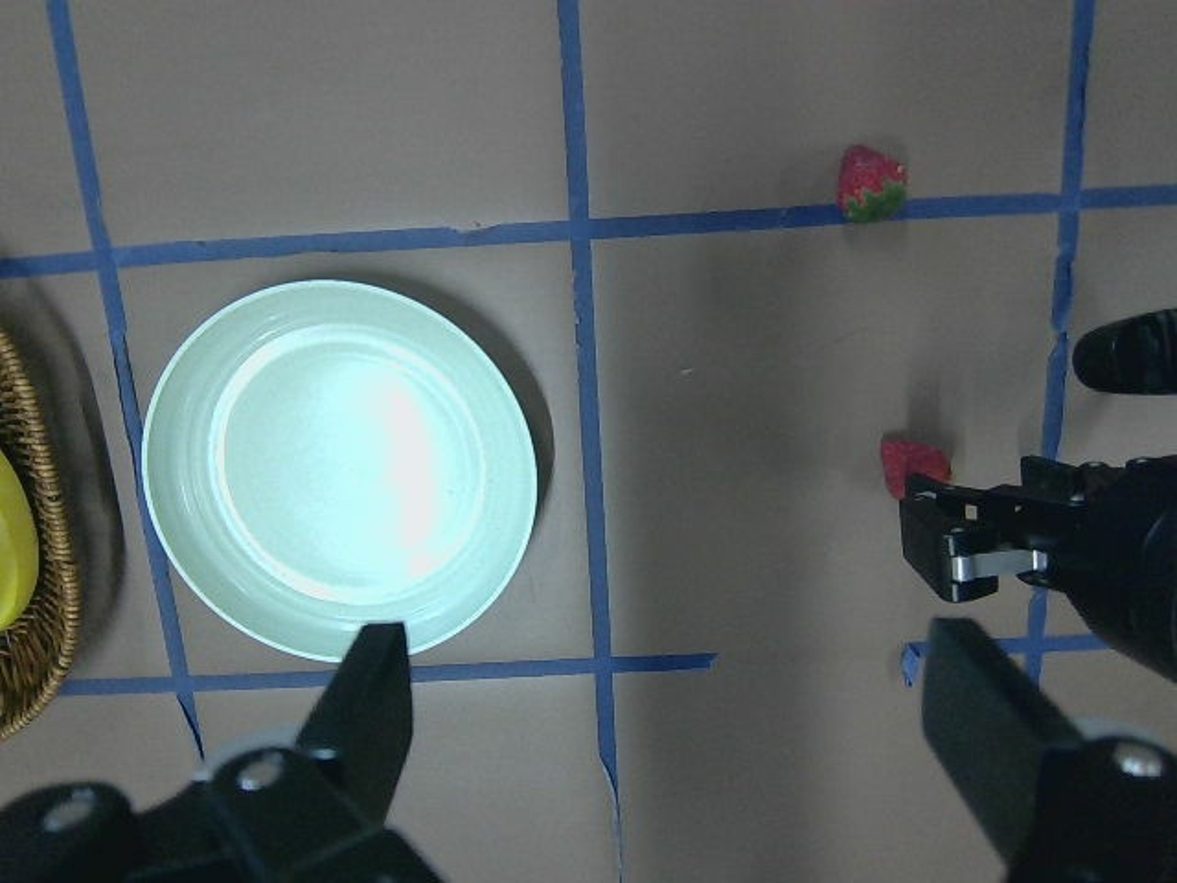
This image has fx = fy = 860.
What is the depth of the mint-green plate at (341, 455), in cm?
43.3
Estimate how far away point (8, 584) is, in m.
0.431
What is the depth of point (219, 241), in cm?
42.5
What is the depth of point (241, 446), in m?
0.444
